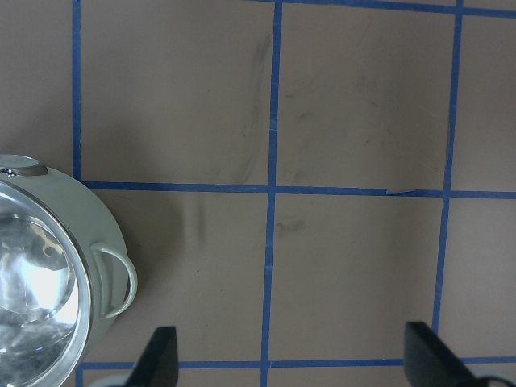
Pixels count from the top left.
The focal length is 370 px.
Prompt: How far away from the fingertips is the lid at (45, 302)? Use cm. Roughly is fine.
Response: About 36 centimeters.

